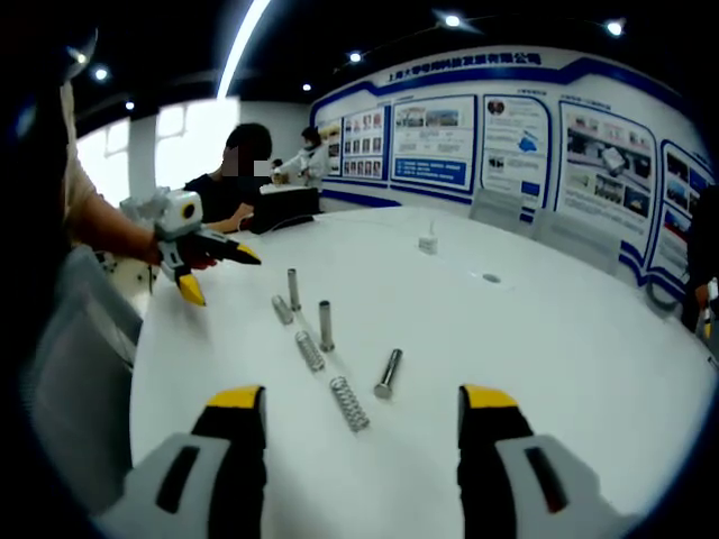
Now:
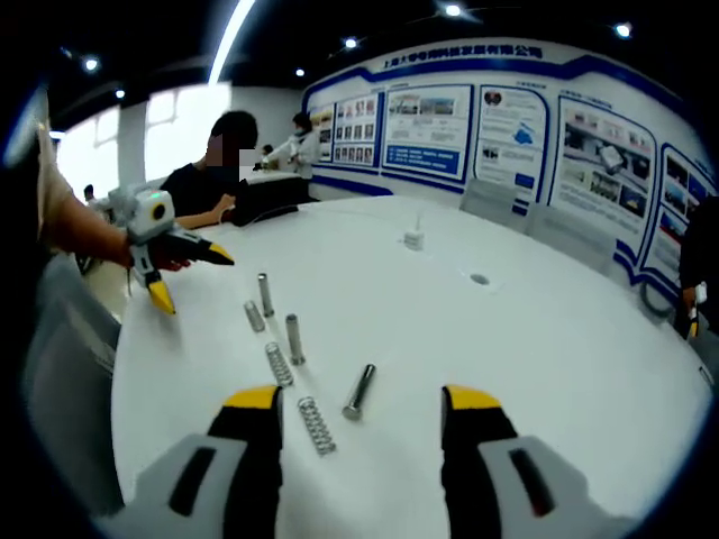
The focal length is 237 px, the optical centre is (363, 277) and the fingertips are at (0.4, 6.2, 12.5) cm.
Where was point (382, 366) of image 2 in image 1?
[407, 352]
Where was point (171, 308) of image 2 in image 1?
[201, 299]
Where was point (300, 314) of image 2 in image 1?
[331, 302]
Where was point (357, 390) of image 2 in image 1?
[387, 370]
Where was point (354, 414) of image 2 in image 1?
[385, 393]
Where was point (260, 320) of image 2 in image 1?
[288, 313]
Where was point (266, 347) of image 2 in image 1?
[296, 336]
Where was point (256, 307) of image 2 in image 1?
[284, 301]
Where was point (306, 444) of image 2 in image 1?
[339, 421]
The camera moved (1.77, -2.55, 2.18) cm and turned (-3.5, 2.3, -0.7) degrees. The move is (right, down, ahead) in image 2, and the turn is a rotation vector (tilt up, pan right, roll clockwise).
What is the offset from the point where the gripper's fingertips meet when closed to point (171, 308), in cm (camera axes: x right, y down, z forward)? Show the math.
Match in image 1: (201, 299)
Lens distortion: too large to triangulate
Depth by eye ≈ 20.0 cm
Right of the camera ≈ -21.6 cm
Down from the camera ≈ 3.5 cm
Offset = (right, down, depth) − fingertips = (-21.6, 3.5, 20.0) − (0.4, 6.2, 12.5) = (-22.0, -2.7, 7.5) cm
Between the fingers? no
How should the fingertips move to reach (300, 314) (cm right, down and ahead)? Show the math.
Match in image 1: (331, 302)
Lens distortion: too large to triangulate
Depth by eye ≈ 29.6 cm
Right of the camera ≈ -8.1 cm
Down from the camera ≈ 4.9 cm
Offset = (right, down, depth) − fingertips = (-8.1, 4.9, 29.6) − (0.4, 6.2, 12.5) = (-8.5, -1.3, 17.1) cm
Between the fingers? no
